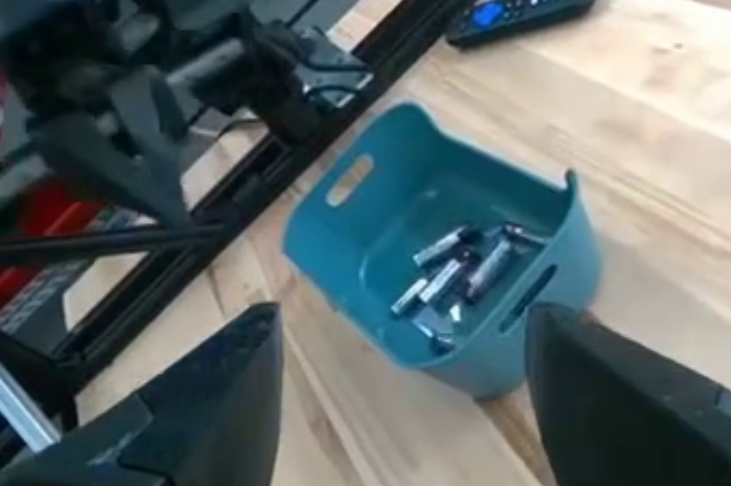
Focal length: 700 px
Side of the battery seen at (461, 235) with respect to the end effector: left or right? Hmm, right.
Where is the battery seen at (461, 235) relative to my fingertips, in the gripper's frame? Go 7.1 centimetres right, 13.7 centimetres down and 37.3 centimetres forward.
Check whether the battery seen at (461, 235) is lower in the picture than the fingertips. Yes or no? No.
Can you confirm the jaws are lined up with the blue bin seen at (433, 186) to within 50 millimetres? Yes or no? No.
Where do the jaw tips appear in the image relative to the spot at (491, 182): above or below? The jaw tips appear below the spot at (491, 182) in the image.
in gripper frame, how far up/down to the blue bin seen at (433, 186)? It's 11.7 centimetres down in the gripper's frame.
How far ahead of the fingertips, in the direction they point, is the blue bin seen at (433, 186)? Close to 42.8 centimetres.
